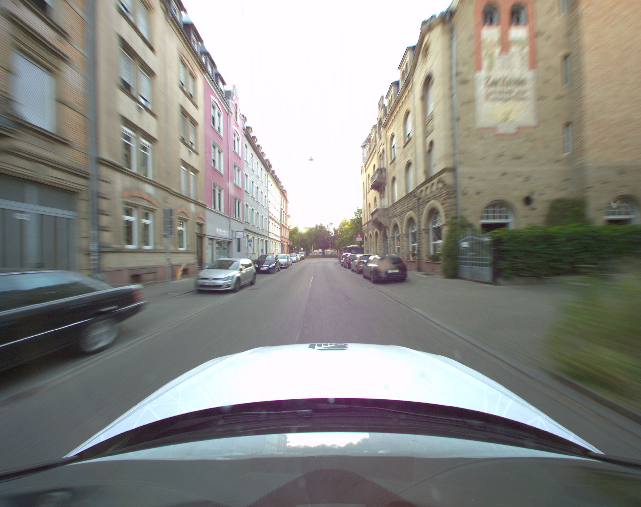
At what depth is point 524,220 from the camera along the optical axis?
39.7 ft

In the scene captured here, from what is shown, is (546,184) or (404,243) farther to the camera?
(404,243)

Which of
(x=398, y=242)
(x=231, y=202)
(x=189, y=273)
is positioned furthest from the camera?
(x=231, y=202)

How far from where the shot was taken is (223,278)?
1001cm

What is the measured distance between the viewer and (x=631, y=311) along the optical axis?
3.00 metres

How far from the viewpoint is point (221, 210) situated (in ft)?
69.5

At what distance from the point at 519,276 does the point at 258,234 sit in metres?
29.7

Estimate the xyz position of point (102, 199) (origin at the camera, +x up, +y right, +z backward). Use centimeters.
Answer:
(200, -855, -919)

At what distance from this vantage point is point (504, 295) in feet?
24.8

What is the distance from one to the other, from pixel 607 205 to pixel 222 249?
24884 mm

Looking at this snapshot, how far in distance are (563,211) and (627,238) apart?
143 inches

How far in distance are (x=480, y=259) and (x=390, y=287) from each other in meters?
4.70

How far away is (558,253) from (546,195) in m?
5.18

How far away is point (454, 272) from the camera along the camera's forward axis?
11461 mm

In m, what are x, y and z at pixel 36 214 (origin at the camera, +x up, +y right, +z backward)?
(1.14, -8.83, -7.34)

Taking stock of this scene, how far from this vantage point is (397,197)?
19491 mm

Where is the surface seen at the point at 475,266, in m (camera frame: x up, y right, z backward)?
(-0.59, 6.38, -10.19)

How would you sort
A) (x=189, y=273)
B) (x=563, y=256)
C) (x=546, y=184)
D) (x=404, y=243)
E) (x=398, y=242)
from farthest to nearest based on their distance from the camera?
(x=398, y=242) > (x=404, y=243) > (x=189, y=273) > (x=546, y=184) > (x=563, y=256)

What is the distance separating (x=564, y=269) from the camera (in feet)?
28.8

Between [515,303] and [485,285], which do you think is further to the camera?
[485,285]

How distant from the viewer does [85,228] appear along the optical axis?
8691mm

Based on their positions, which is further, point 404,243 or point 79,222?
point 404,243

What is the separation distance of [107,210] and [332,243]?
7027 centimetres
